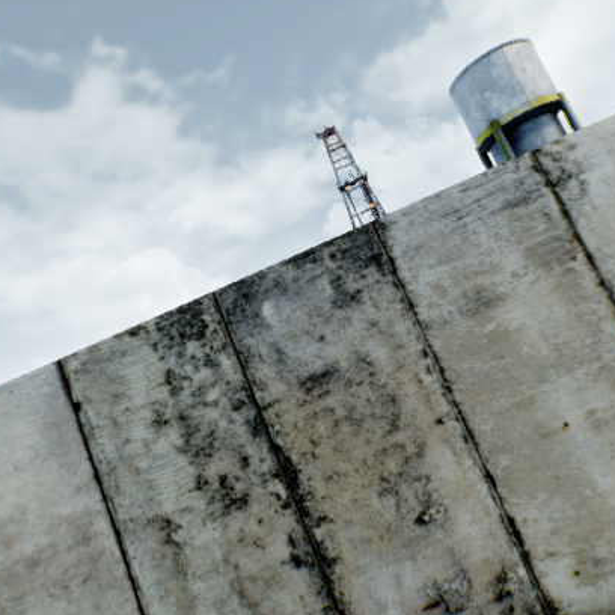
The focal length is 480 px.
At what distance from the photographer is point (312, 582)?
10.6ft

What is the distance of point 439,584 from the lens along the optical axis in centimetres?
314

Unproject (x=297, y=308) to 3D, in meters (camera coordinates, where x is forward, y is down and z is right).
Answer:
(3.37, 0.00, -0.06)

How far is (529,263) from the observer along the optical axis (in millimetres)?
3190

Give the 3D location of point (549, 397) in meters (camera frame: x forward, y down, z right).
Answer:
(3.12, 0.58, 1.57)

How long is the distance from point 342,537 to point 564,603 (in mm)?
1407

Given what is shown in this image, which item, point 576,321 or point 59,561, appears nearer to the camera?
point 576,321

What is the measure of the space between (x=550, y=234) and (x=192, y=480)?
9.68 feet

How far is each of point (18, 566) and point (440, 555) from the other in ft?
9.44

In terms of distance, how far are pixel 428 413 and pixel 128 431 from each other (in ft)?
6.81

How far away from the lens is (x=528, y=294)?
318 centimetres

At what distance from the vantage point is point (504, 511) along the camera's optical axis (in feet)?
10.2

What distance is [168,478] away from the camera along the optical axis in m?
3.41

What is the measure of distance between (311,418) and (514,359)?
1.41 m

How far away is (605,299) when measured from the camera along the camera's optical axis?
10.2ft

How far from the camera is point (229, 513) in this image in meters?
3.34

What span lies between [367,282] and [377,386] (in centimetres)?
71

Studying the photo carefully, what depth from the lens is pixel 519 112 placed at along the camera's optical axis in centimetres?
2036

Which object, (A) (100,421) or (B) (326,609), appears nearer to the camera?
(B) (326,609)

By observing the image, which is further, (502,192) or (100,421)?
(100,421)

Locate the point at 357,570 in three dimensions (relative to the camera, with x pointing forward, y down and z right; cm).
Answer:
(321, 169, 33)
